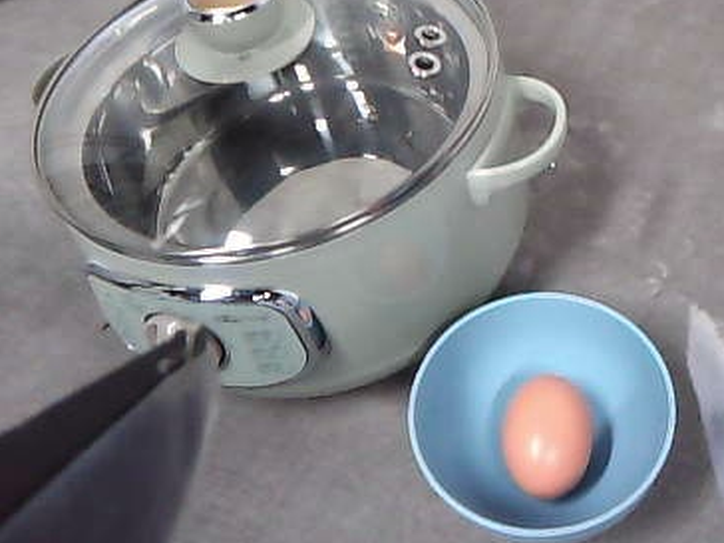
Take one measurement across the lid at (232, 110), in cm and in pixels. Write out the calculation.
Real size ~ 23.5 cm
Edges: (33, 151), (495, 56)
Size in pixels = sqrt((495 - 33)**2 + (151 - 56)**2) = 472 px
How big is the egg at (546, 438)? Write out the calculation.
Real size ~ 5.6 cm
Edges: (546, 374), (546, 498)
Size in pixels = 498 - 374 = 124 px
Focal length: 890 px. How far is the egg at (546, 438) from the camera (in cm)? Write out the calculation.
Depth = focal length * real size / size in pixels = 890 * 5.6 / 124 = 40.2 cm
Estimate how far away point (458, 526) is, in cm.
42.6
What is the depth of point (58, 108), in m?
0.472
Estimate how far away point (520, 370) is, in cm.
45.5
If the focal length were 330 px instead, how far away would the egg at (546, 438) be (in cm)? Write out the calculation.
Depth = focal length * real size / size in pixels = 330 * 5.6 / 124 = 14.9 cm
